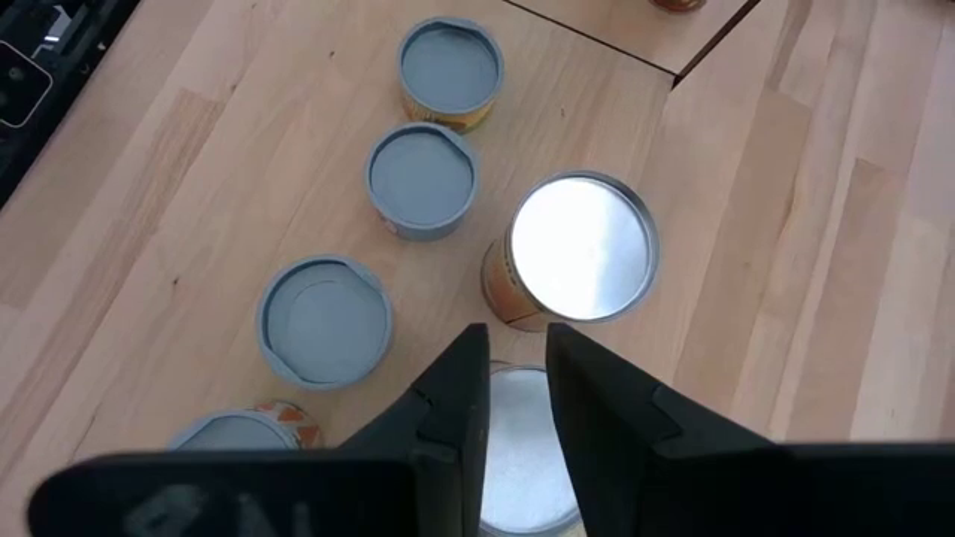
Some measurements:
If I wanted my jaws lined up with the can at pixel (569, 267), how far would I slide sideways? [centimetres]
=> right 2.7 cm
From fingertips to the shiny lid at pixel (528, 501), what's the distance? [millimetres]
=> approx. 111 mm
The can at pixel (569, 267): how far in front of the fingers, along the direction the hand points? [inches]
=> approx. 3.9 in
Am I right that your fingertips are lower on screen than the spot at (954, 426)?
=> no
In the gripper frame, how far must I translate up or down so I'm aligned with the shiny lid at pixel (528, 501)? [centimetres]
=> down 9.8 cm
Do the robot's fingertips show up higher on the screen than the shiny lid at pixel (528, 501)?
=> yes
